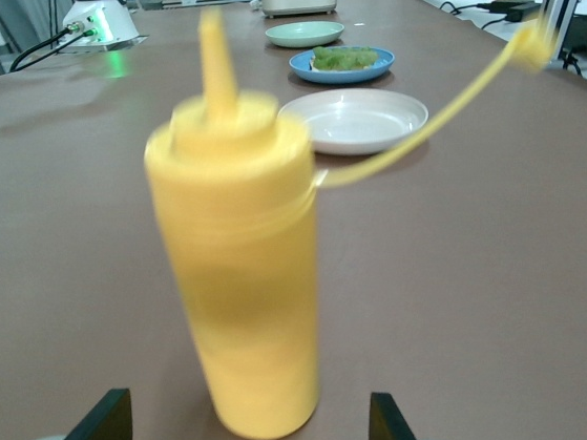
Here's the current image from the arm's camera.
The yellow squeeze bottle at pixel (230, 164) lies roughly 94 mm from the fingertips.
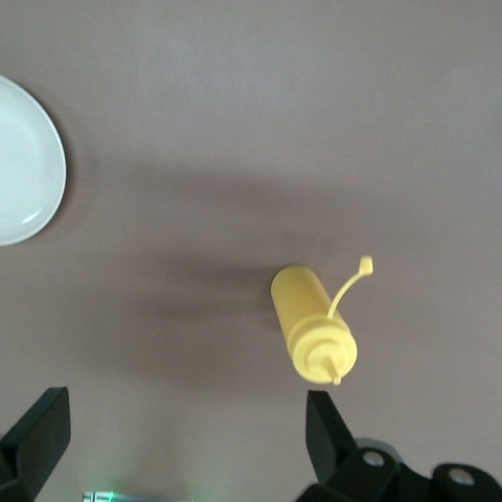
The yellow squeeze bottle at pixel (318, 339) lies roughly 245 mm from the fingertips.
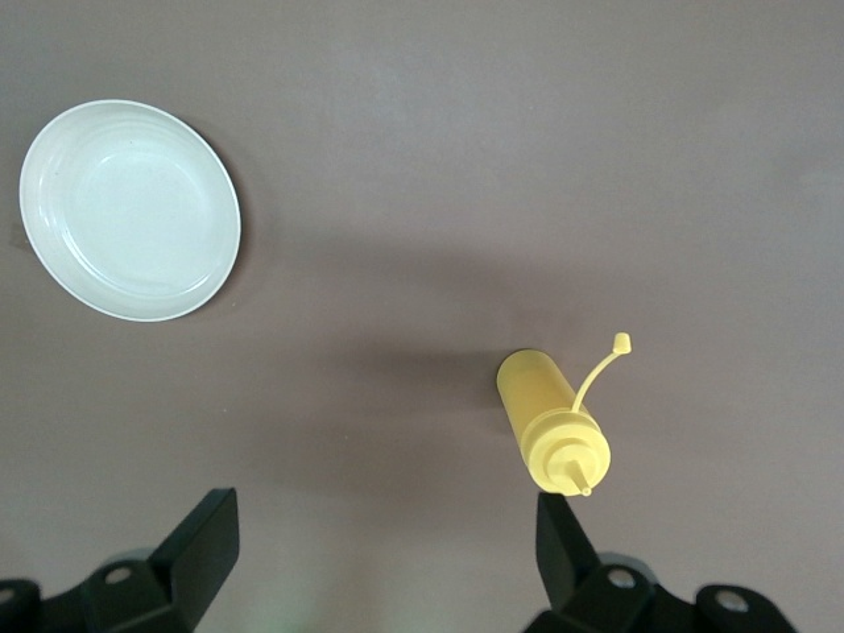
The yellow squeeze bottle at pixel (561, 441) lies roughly 245 mm from the fingertips.
